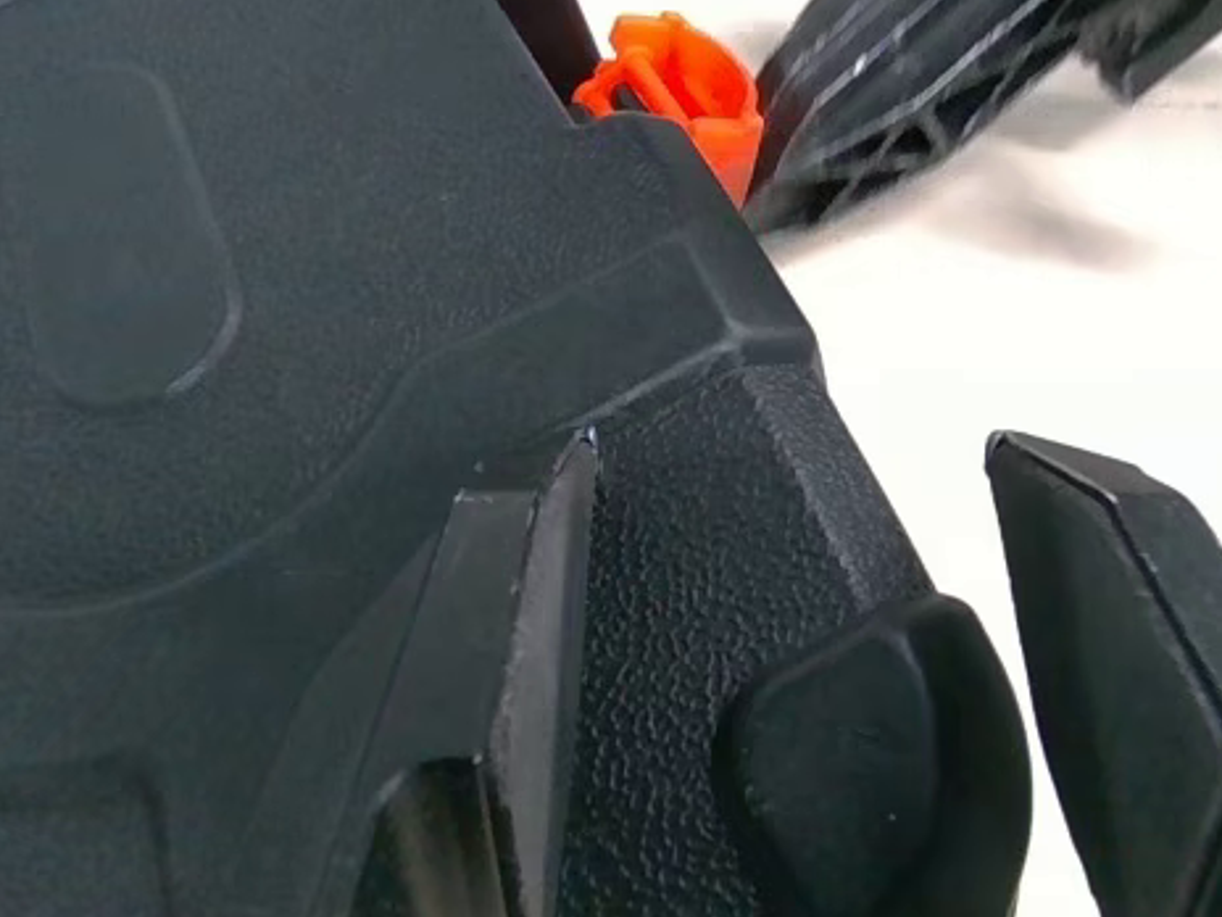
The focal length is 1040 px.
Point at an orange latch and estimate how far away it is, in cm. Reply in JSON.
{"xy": [678, 75], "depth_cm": 14.4}
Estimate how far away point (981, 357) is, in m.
0.163
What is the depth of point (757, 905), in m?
0.092
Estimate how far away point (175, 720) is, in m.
0.102
